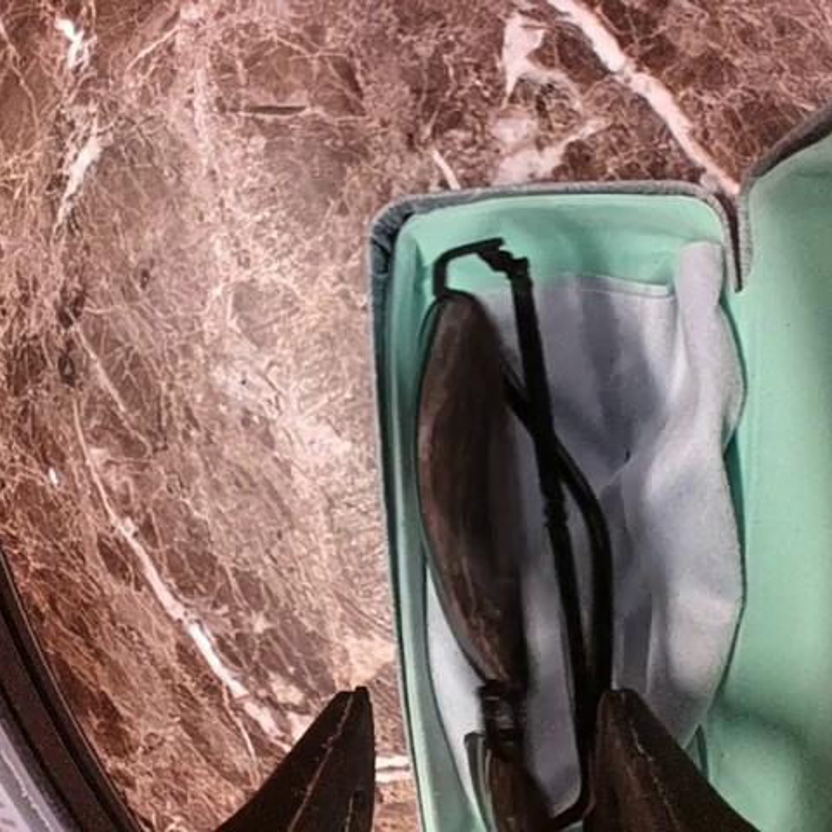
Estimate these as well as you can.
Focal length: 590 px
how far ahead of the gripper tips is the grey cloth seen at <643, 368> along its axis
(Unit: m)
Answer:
Estimated 0.039 meters.
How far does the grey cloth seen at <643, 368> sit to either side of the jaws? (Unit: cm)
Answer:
2.9 centimeters to the right, approximately.
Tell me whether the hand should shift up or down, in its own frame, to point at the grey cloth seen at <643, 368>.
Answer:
The gripper should go up.
